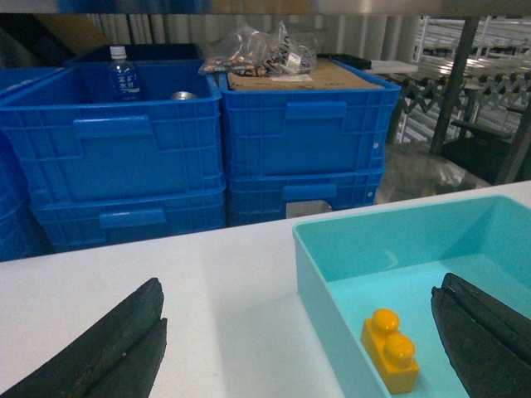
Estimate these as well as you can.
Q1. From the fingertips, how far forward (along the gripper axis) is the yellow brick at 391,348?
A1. 0.117 metres from the fingertips.

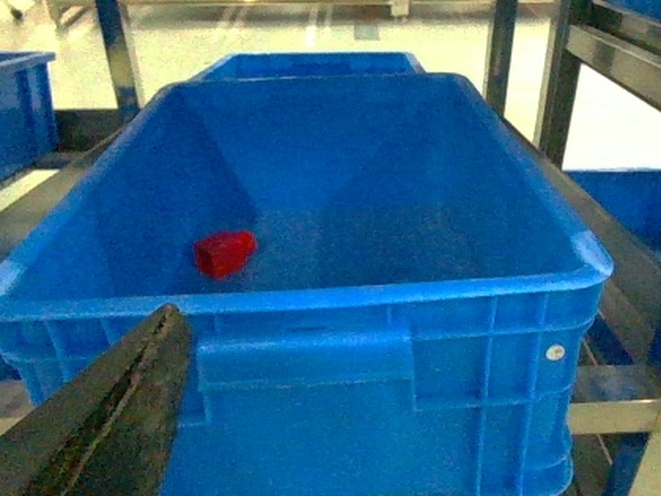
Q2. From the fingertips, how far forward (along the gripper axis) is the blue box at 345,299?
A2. 0.161 metres from the fingertips.

